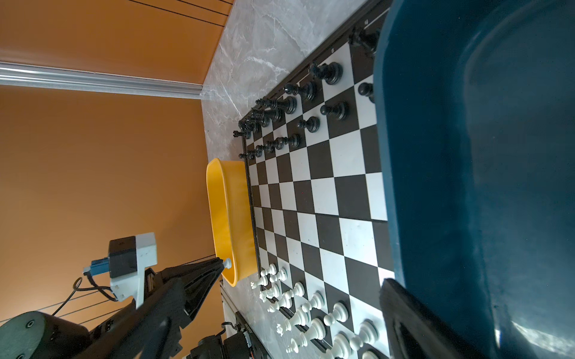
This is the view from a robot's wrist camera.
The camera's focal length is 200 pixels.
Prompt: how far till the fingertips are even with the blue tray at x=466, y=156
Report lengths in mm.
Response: Approximately 51 mm.

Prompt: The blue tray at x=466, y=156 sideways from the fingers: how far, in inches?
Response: 4.5 in right.

